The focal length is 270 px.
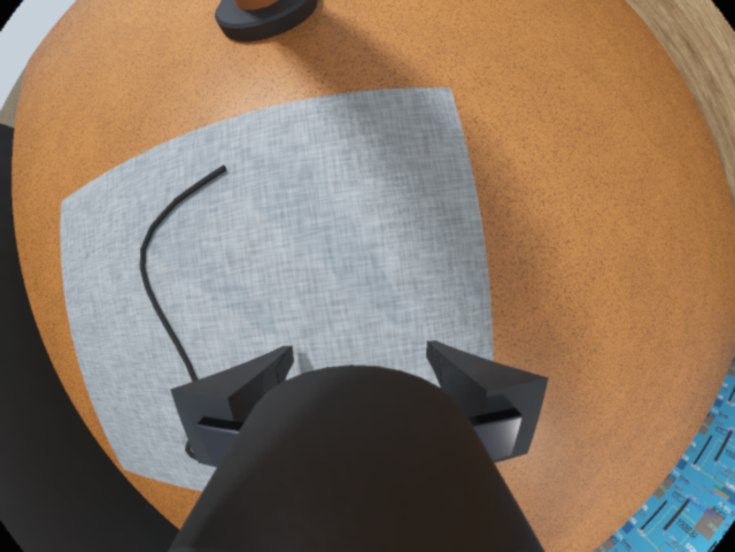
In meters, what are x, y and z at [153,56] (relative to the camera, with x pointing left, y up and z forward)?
(0.212, 0.216, 0.148)

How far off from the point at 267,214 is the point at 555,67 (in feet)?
0.94

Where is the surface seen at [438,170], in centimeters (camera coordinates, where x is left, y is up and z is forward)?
(-4.5, 6.7, 16.2)

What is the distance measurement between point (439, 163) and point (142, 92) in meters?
0.27

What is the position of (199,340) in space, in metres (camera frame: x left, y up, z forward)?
(0.118, -0.045, 0.164)

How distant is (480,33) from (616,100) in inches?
6.76

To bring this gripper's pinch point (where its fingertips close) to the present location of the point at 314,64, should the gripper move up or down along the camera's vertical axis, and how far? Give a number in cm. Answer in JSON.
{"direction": "up", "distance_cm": 19.8}

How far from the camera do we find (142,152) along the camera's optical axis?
0.15 m

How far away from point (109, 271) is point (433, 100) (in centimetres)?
28.8

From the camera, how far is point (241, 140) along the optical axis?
0.516 ft

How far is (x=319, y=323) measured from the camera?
0.543ft

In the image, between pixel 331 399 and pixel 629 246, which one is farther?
pixel 629 246

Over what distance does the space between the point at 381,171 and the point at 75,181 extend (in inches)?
12.19

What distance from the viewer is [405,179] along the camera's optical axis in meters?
0.16

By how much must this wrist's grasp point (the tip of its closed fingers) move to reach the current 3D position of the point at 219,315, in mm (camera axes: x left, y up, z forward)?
(94, 18, 10)

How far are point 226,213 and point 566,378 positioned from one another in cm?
28.8

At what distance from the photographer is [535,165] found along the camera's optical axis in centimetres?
16.5

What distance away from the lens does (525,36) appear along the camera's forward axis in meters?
0.16

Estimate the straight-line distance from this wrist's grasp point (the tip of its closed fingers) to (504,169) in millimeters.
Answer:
155

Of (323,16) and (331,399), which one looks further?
(323,16)

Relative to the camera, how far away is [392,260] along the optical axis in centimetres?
16.5

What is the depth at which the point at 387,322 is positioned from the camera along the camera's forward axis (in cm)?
16.7

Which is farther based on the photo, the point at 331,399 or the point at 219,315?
the point at 219,315

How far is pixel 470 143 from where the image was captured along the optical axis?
16.3 cm

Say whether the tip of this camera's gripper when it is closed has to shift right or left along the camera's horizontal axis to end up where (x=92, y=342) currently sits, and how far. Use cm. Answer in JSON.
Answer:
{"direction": "left", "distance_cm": 25.6}
